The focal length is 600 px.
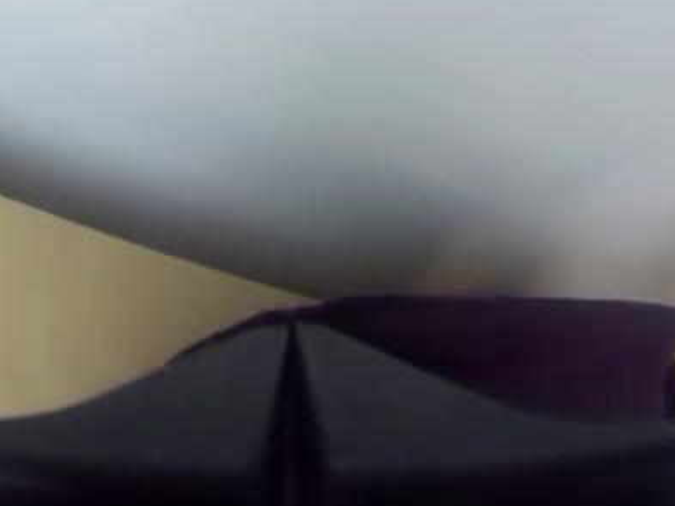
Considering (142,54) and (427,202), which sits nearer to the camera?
(142,54)

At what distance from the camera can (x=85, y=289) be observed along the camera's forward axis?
0.923 feet

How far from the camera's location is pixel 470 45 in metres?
0.414

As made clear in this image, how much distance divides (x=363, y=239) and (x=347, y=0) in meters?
0.254

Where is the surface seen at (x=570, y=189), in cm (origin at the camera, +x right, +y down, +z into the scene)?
(24.6, -6.2, 59.1)

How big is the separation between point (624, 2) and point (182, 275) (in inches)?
15.50

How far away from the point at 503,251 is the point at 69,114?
47.2 cm

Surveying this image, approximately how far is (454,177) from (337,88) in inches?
6.33

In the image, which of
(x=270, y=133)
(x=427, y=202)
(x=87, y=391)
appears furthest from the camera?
(x=427, y=202)

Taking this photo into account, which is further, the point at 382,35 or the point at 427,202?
the point at 427,202

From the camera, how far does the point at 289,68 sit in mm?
392

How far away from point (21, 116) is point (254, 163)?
180 millimetres

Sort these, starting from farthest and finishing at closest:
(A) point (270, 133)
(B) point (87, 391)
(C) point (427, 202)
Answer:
(C) point (427, 202) → (A) point (270, 133) → (B) point (87, 391)

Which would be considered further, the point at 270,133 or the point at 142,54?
the point at 270,133

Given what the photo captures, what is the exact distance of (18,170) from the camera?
1.303 ft

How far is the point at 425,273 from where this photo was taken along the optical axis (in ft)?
2.109

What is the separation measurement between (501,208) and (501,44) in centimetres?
20.5

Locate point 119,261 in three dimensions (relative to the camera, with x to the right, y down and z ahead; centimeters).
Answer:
(-11.7, 0.6, 30.9)

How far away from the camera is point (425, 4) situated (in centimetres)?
37.7

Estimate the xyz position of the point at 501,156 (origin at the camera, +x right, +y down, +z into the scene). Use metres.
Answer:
(0.150, -0.085, 0.522)

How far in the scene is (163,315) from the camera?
1.020ft

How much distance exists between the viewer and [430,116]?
0.461m

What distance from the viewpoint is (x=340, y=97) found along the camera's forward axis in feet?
1.392
